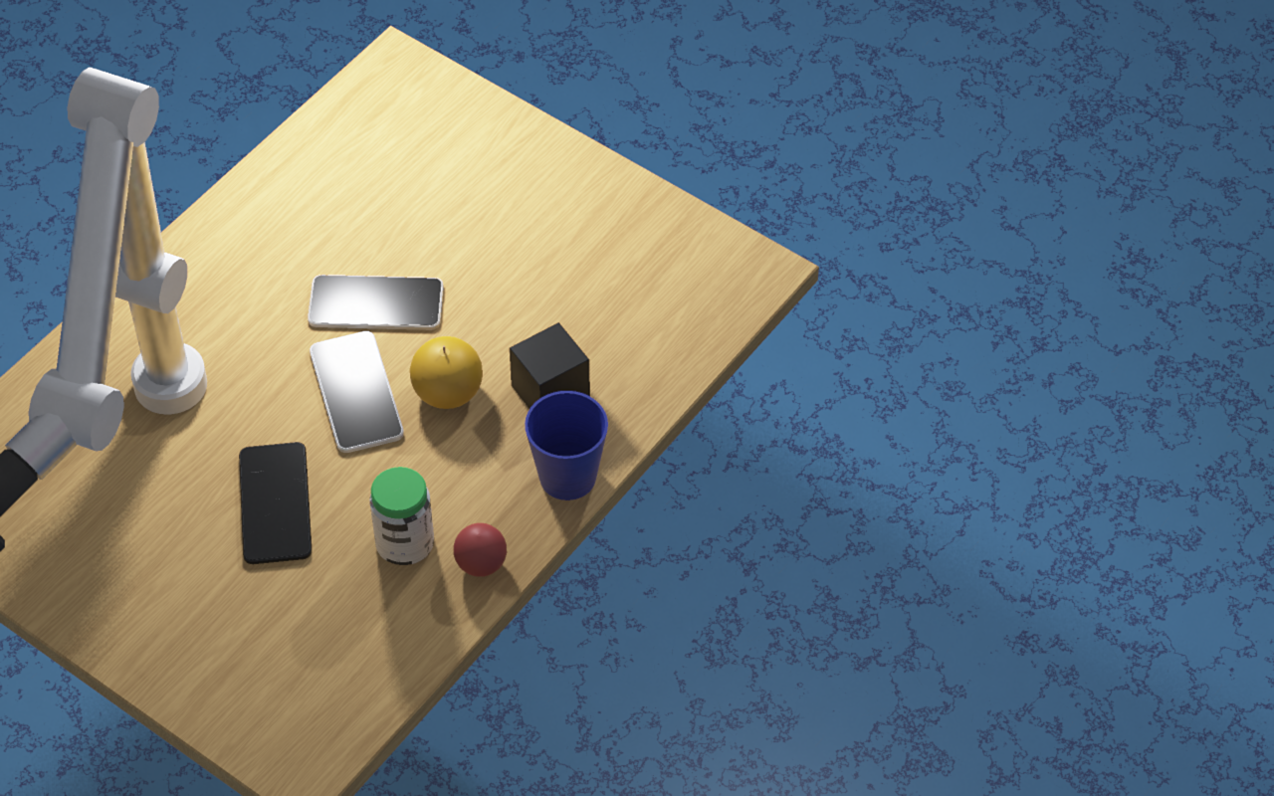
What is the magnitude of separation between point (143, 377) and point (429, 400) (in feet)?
1.042

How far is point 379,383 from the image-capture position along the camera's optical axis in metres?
2.897

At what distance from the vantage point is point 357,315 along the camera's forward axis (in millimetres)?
2953

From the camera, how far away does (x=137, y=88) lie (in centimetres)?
252.4

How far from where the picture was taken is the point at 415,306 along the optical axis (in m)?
2.962

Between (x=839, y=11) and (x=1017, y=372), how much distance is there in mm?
828

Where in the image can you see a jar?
(401, 515)

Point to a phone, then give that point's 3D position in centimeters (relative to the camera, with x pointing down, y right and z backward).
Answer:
[275,502], at (11.3, -39.0, -280.2)

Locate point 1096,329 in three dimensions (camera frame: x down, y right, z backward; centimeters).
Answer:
(-10.9, 73.3, -414.9)

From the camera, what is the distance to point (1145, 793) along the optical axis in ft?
12.010

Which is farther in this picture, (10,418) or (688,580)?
(688,580)

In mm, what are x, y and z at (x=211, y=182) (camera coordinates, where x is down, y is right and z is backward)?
(-358, -707, -4320)

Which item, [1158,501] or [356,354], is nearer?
[356,354]

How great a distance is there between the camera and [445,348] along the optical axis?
284.4cm

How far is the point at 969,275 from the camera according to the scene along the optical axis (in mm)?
4214

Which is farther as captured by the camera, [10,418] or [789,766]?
[789,766]

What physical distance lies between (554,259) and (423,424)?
0.275m

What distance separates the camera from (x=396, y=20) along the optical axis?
14.908 ft

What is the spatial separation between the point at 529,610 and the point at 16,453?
149.3cm
